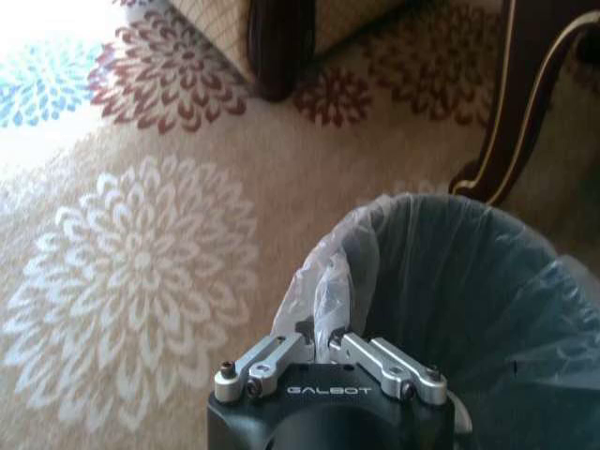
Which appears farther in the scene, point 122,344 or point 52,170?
point 52,170

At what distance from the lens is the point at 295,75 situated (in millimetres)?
782

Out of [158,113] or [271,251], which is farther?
[158,113]

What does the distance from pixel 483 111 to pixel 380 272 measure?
70.5 centimetres

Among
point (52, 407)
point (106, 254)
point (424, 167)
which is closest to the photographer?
point (52, 407)

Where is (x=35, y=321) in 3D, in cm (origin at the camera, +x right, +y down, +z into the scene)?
(-48.2, 12.4, 54.6)

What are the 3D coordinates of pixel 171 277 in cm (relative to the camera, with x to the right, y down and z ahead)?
(-24.9, 6.9, 57.4)

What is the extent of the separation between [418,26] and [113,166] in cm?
90.6

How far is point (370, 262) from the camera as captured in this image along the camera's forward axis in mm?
268

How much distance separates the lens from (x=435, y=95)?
2.783 feet

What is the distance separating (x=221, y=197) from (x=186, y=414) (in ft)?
1.10

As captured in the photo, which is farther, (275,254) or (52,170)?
(52,170)

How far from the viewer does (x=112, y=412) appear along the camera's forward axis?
0.48 m

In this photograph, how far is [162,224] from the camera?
605 mm

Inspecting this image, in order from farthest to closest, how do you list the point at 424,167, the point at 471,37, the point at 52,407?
the point at 471,37 → the point at 424,167 → the point at 52,407

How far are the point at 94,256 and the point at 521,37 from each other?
0.83m

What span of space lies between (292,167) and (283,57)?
21.5 centimetres

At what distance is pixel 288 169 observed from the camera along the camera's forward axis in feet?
2.32

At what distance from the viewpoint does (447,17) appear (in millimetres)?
935

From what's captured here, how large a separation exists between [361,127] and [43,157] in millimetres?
789

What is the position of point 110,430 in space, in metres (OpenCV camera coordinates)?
(-0.297, 0.233, 0.467)

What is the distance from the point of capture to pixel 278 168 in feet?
2.32

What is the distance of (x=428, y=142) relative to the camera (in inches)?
30.09
